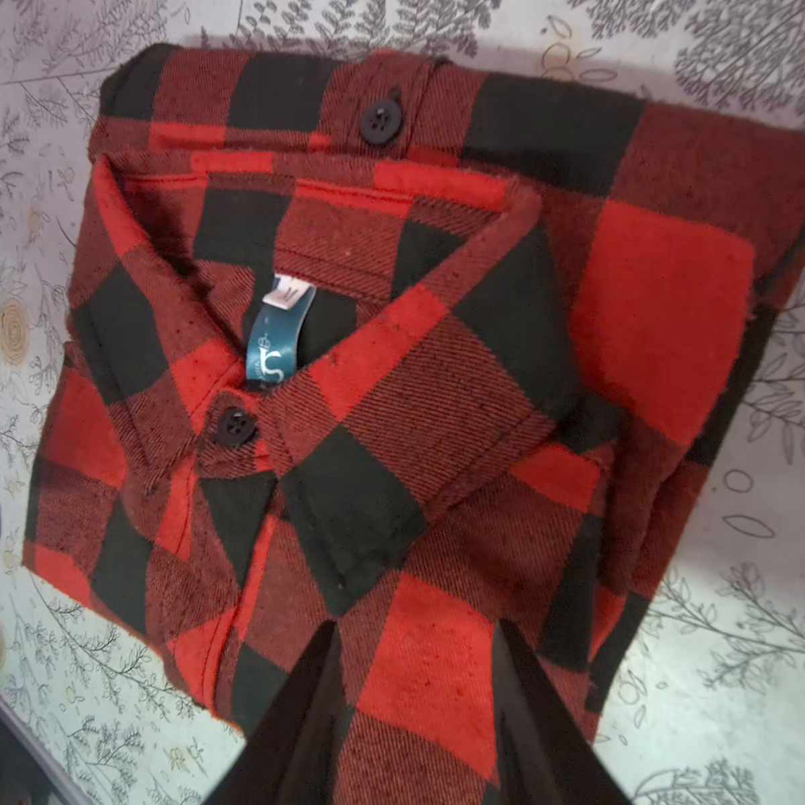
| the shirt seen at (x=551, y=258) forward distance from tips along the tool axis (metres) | 0.042 |
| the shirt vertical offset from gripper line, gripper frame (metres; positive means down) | -0.067 |
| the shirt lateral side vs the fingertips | right |
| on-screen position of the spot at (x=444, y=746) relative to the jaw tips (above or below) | below |
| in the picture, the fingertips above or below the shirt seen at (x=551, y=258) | below |
